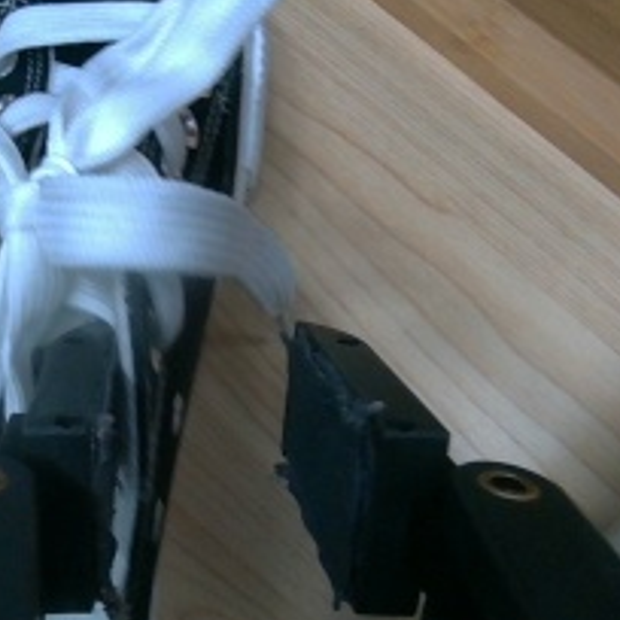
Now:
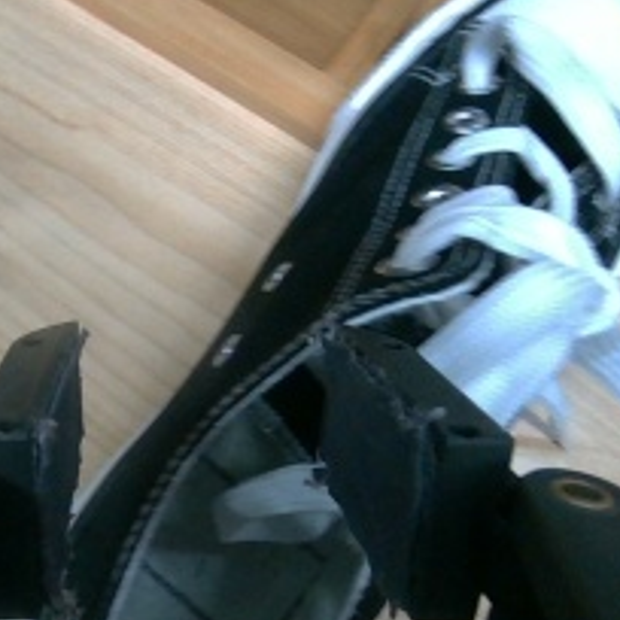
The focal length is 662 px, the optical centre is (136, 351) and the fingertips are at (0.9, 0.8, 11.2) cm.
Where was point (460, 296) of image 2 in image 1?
out of view
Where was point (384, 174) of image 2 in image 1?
out of view
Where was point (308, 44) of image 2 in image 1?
out of view
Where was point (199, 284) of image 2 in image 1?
[572, 425]
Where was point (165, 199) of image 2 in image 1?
[541, 314]
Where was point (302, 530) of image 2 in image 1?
out of view
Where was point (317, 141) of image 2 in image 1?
out of view
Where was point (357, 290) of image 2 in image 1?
out of view
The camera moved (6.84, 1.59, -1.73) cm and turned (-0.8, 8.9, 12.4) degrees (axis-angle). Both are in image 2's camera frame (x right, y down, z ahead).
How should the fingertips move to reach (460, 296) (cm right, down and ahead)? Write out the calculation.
In image 1: out of view, so can't triangulate
Estimated depth ≈ 12.0 cm
Right of the camera = (x - centre x) × depth / focal length = (460 - 136) × 12.0 / 662 = 5.9 cm
Down from the camera = (y - centre y) × depth / focal length = (296 - 351) × 12.0 / 662 = -1.0 cm
Offset = (right, down, depth) - fingertips = (5.9, -1.0, 12.0) - (0.9, 0.8, 11.2) = (5.0, -1.8, 0.8) cm
Between the fingers? maybe
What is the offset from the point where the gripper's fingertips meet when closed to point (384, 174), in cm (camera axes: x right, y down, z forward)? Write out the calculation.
In image 1: out of view, so can't triangulate
Estimated depth ≈ 15.3 cm
Right of the camera = (x - centre x) × depth / focal length = (384 - 136) × 15.3 / 662 = 5.7 cm
Down from the camera = (y - centre y) × depth / focal length = (174 - 351) × 15.3 / 662 = -4.1 cm
Offset = (right, down, depth) - fingertips = (5.7, -4.1, 15.3) - (0.9, 0.8, 11.2) = (4.8, -4.9, 4.1) cm
Between the fingers? no
